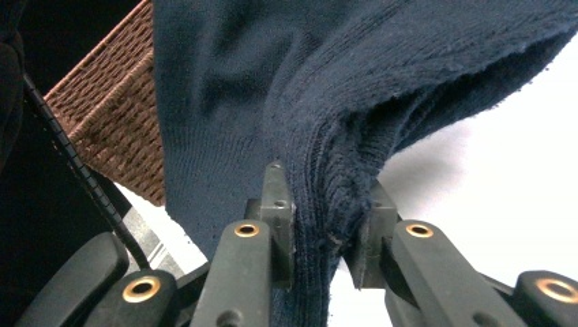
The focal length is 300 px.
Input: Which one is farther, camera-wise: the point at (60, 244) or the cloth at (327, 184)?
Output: the point at (60, 244)
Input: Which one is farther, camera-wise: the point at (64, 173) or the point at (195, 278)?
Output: the point at (64, 173)
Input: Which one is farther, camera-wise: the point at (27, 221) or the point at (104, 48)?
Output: the point at (27, 221)
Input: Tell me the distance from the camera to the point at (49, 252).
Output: approximately 122 cm
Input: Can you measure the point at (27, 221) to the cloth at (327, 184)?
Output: approximately 148 cm
